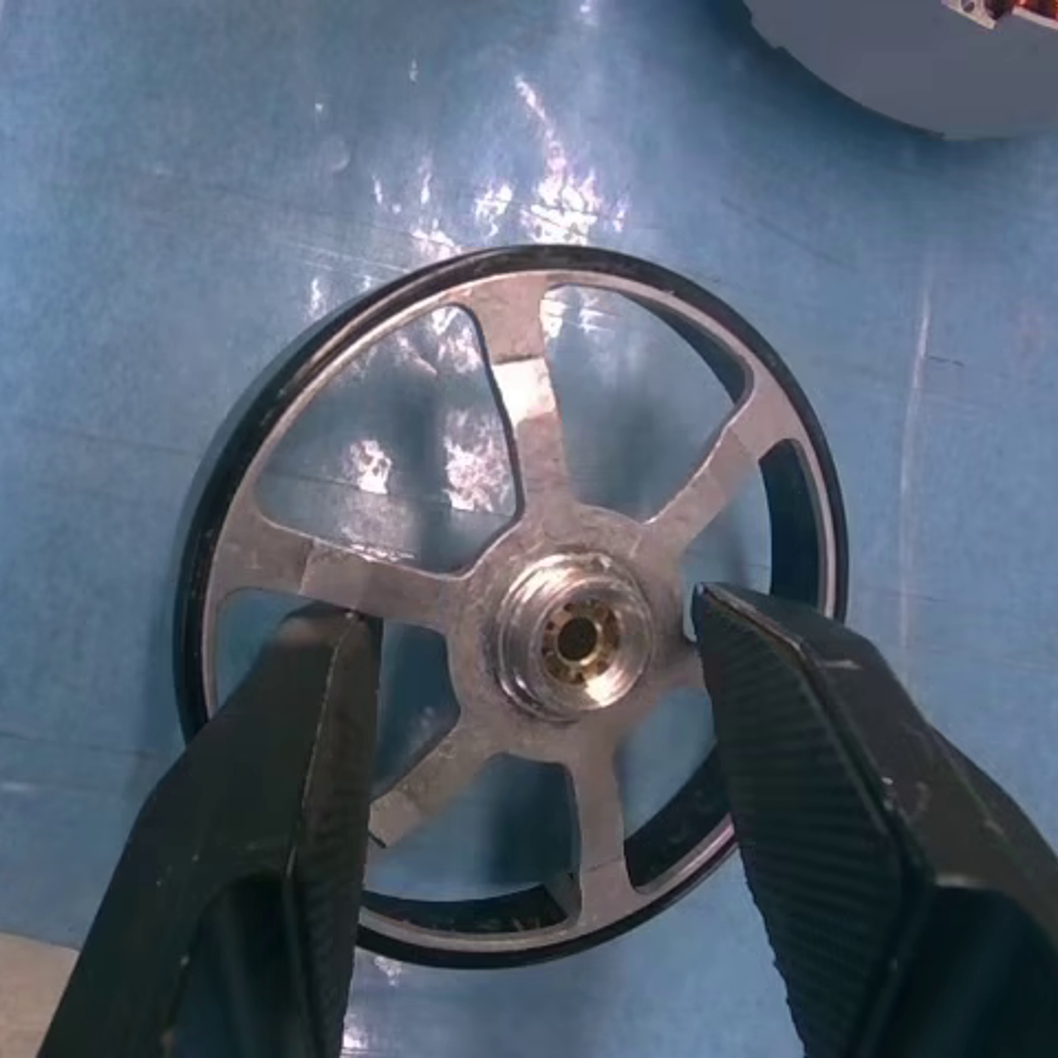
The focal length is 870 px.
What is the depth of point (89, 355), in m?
0.115
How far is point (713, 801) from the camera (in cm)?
11.8
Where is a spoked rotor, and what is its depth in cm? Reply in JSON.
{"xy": [516, 640], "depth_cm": 9.9}
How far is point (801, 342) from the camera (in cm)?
13.3
